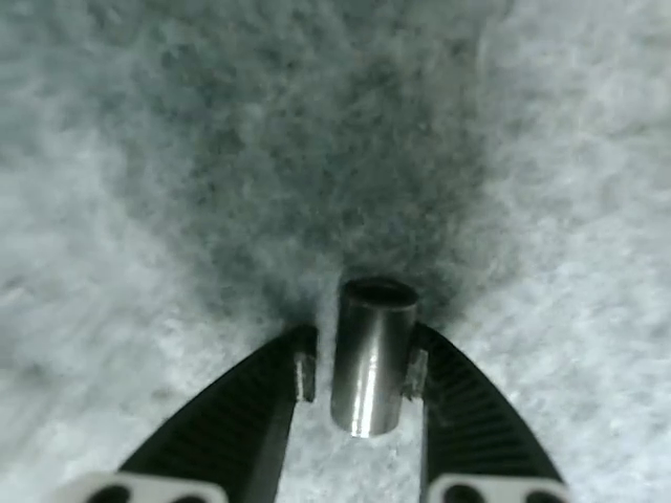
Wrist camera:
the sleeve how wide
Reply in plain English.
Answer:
About 17 mm across.
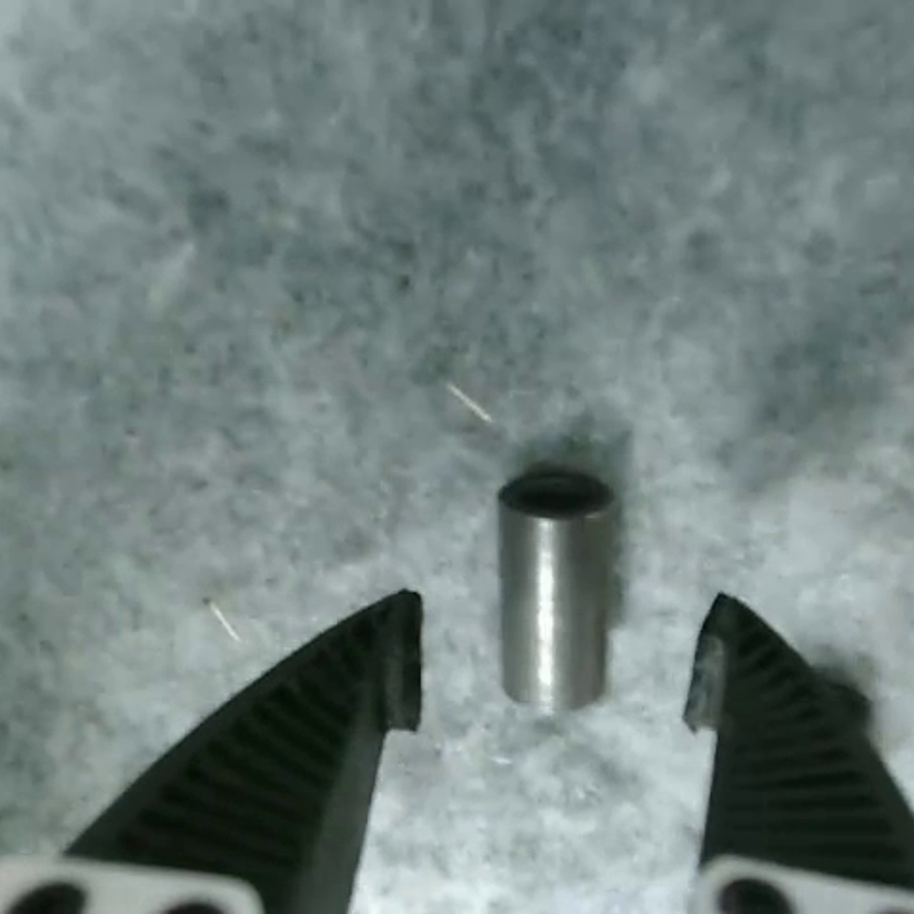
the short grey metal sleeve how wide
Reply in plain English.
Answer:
About 17 mm across.
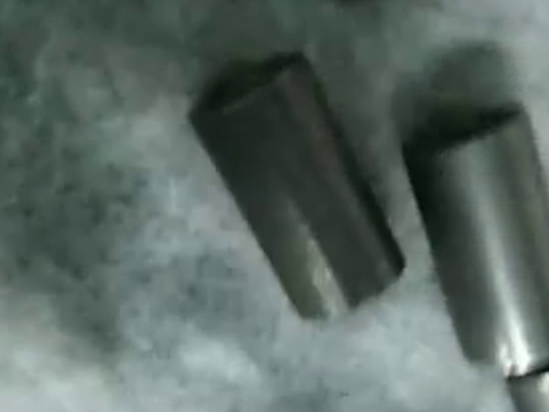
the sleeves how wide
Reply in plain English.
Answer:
About 17 mm across.
